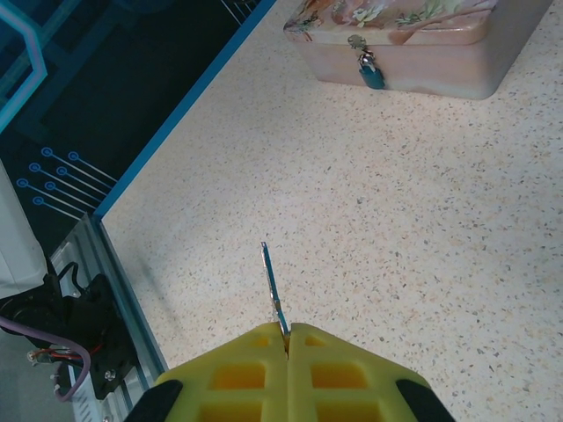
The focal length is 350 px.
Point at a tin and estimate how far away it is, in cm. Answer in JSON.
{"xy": [413, 53], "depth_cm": 32.8}
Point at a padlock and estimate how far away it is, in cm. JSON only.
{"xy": [371, 72], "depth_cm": 38.1}
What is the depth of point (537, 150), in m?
0.280
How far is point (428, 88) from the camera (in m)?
0.362
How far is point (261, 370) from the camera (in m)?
0.071
